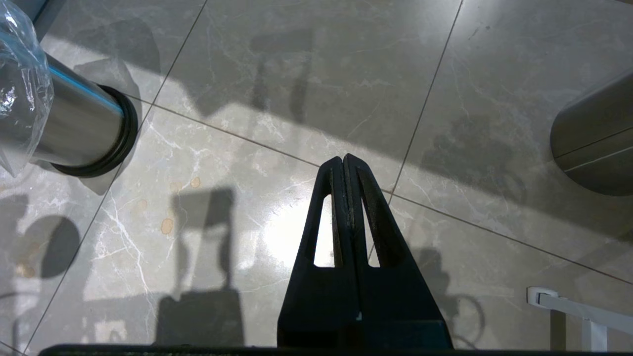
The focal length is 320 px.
What's the range from the camera to point (442,88)?
A) 299 mm B) 683 mm C) 1031 mm D) 452 mm
Answer: B
For this image, determine the depth of point (610,185).
A) 1100 mm B) 589 mm
Answer: B
Which is closer: point (463,85), point (591,340)?
A) point (591,340) B) point (463,85)
Answer: A
Is point (136,288) nearer than 330 mm to the camera or not?
A) Yes B) No
Answer: B
What's the z-distance of point (472,216) from the camera?
A) 367 mm B) 1068 mm C) 215 mm D) 626 mm
Answer: D
Straight-line distance, point (463,85) to point (136,288)?
A) 237 mm B) 441 mm C) 818 mm
Answer: C
Depth reading at point (476,93)?
A) 674 mm B) 415 mm
Answer: A
Tell me how far it is between point (472,216) and point (591,340).
A) 255 mm B) 454 mm
Answer: A
